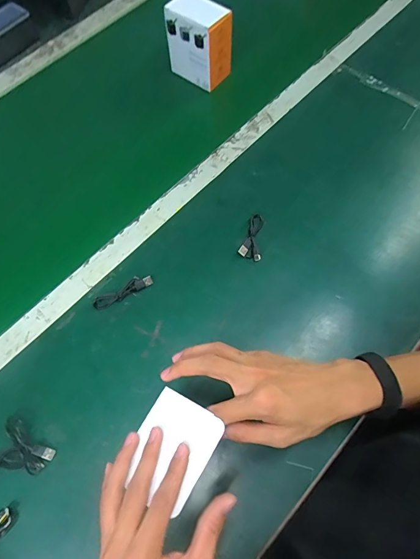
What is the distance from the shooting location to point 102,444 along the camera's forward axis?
1.466ft

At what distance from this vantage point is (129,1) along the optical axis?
2.724 feet

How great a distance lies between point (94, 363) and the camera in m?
0.484

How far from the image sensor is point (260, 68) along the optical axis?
138.8cm

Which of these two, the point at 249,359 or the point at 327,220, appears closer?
the point at 249,359

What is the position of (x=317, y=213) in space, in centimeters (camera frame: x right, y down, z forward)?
(17.2, -10.4, 58.9)

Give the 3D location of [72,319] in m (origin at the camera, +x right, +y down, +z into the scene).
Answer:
(-0.197, 0.058, 0.512)

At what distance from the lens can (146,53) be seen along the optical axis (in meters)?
0.828

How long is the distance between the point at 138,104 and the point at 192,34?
0.292m

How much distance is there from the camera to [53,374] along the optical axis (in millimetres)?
477

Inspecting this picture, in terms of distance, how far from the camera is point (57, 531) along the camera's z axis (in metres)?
0.404

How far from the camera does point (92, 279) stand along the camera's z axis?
53.9 centimetres

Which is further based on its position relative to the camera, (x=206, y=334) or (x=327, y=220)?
(x=327, y=220)

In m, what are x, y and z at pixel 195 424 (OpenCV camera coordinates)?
(-0.013, 0.136, 0.330)

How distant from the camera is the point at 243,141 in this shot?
0.650m

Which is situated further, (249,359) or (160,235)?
(160,235)

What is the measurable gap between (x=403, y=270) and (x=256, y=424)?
35.0 centimetres

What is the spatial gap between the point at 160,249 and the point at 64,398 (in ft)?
0.810

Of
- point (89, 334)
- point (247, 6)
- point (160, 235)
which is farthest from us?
point (247, 6)

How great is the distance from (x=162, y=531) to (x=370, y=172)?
1.933ft

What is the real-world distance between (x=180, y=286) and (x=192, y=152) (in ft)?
1.877

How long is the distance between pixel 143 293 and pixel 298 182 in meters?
0.328

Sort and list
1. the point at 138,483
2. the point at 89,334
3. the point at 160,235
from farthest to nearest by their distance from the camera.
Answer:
1. the point at 160,235
2. the point at 89,334
3. the point at 138,483
